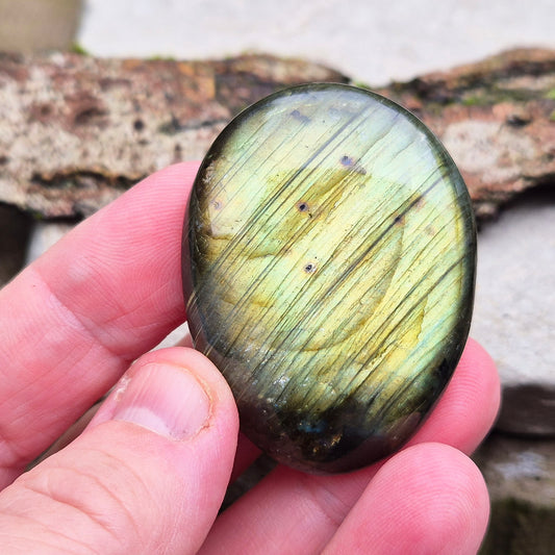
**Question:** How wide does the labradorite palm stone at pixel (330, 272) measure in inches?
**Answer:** About 1.8 inches.

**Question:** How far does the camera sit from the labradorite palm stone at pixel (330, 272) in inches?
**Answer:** About 5.9 inches.

